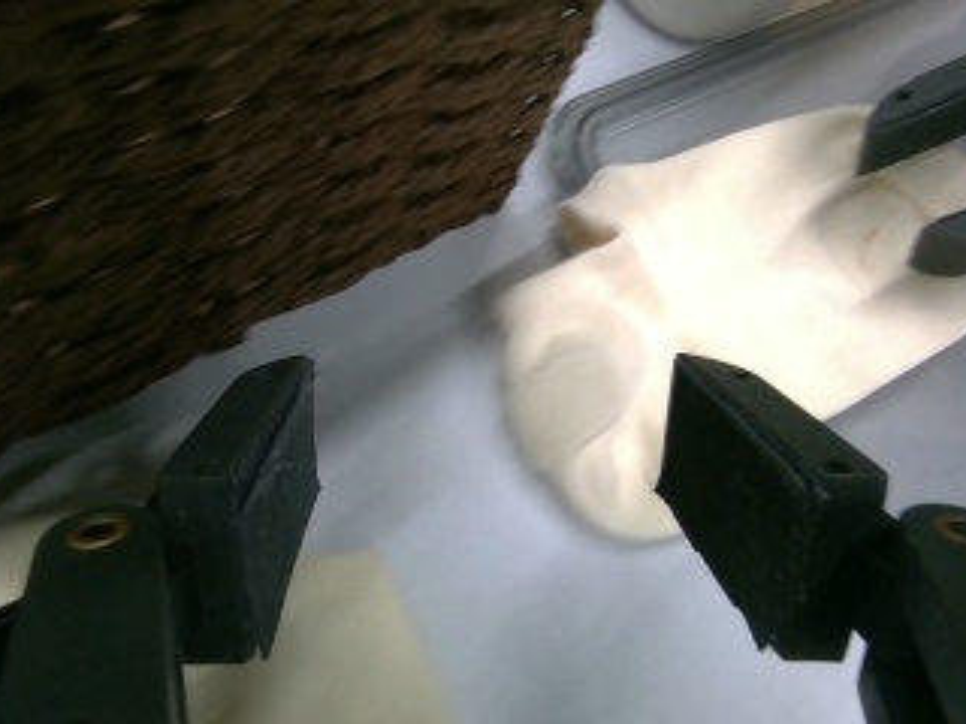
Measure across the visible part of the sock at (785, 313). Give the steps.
Physical size ~ 7.7 cm
Opposite edges: (676, 157), (849, 405)
Size in pixels = sqrt((849 - 676)**2 + (405 - 157)**2) = 302 px
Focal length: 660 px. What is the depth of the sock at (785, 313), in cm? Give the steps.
Distance from the camera = focal length * physical size / size in pixels = 660 * 7.7 / 302 = 16.8 cm
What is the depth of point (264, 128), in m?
0.098
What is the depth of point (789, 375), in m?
0.161
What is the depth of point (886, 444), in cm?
17.1
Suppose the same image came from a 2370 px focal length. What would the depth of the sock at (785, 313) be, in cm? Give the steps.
Distance from the camera = focal length * physical size / size in pixels = 2370 * 7.7 / 302 = 60.4 cm
